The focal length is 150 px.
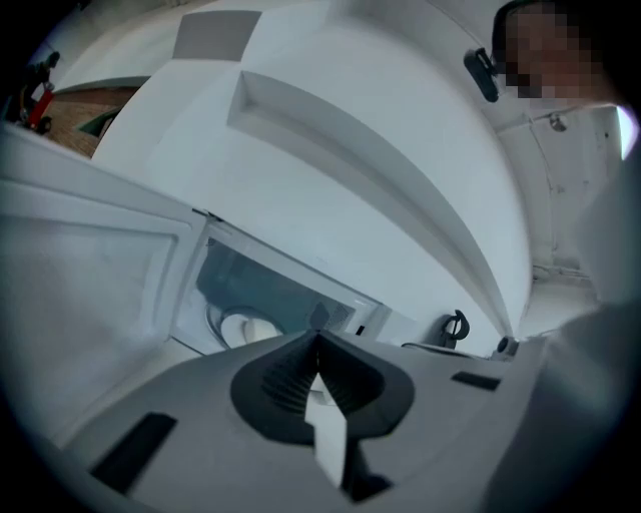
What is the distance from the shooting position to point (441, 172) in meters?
0.44

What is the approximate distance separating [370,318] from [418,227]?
57.3cm

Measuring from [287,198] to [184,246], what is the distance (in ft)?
1.28

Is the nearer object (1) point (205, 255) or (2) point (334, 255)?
(1) point (205, 255)

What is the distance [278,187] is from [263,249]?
353mm

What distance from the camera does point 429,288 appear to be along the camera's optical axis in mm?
687

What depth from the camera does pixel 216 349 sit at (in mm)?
207

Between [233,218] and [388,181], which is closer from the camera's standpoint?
[233,218]

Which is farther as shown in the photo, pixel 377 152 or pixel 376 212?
pixel 376 212

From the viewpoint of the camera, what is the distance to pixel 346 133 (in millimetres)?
448

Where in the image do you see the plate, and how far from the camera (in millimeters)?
(238, 327), 271 millimeters

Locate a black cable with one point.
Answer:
[457,325]

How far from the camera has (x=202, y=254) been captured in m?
0.20

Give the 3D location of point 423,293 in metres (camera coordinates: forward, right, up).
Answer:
(0.679, 0.523, -0.191)

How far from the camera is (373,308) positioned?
0.27 m

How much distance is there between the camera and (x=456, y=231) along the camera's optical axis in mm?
610

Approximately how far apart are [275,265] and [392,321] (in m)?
0.22

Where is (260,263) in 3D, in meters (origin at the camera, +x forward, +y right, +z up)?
(0.220, -0.091, -0.011)

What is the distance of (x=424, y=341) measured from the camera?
72.4 centimetres
